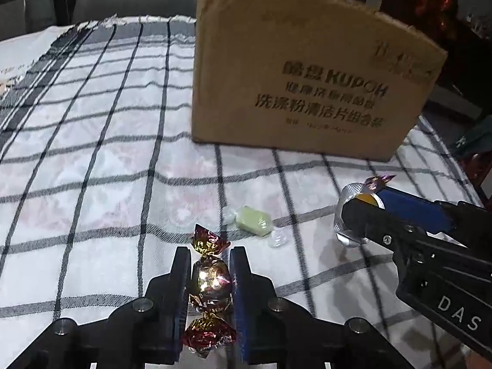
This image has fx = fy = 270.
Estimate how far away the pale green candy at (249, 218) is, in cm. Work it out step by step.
True size ≈ 2.9 cm
Opposite edges: (236, 213), (272, 228)
Size in the image = √((272 − 236)² + (228 − 213)²) = 39 px
Depth = focal length × true size ÷ size in the image = 270 × 2.9 ÷ 39 = 20.1 cm
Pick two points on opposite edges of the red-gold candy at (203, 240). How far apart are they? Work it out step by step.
True size ≈ 1.7 cm
Opposite edges: (193, 235), (221, 251)
Size in the image = √((221 − 193)² + (251 − 235)²) = 32 px
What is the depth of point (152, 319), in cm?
7.1
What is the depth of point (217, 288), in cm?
10.6
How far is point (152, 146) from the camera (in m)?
0.246
